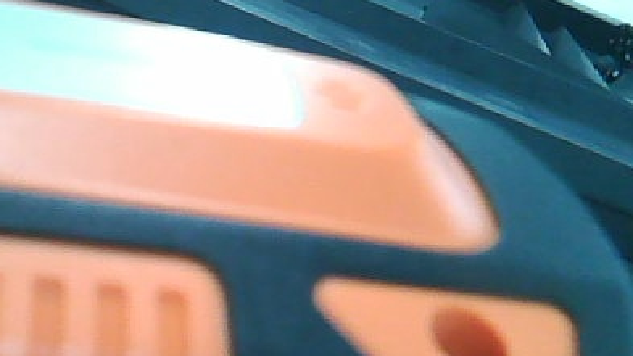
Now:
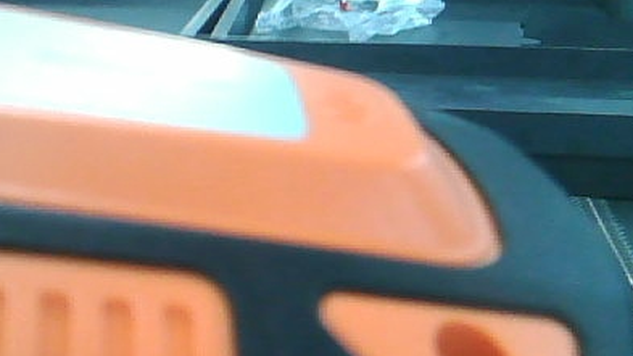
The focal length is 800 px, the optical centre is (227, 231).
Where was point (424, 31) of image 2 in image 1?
out of view
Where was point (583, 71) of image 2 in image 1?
[462, 64]
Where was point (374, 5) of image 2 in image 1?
out of view
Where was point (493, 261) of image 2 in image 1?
moved
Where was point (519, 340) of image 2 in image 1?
moved
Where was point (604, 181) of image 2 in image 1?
hidden
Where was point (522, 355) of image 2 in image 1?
moved
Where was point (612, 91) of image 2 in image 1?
[481, 92]
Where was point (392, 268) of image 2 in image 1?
moved
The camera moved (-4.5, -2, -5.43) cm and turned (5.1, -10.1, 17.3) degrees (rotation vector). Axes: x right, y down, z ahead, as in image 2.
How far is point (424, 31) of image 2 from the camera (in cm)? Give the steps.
In image 1: out of view, so can't triangulate
Estimated depth ~ 143.1 cm
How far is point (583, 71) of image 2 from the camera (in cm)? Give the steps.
In image 1: (462, 64)
Lens distortion: small
Corrected for the turn = (462, 64) rotated by (-5.1, 10.1, -17.3) degrees = (563, 42)
Disparity in y = 42 - 71 = -29 px
Pixels from centre = 42 - 231 = -189 px
Depth = (focal length * move down - pixels from centre * move ahead) / disparity = (800 * (-2) - (-189) * (-5.43)) / (-29) = (-1600 - 1026.27) / (-29) = -2626.27 / (-29) = 90.6 cm
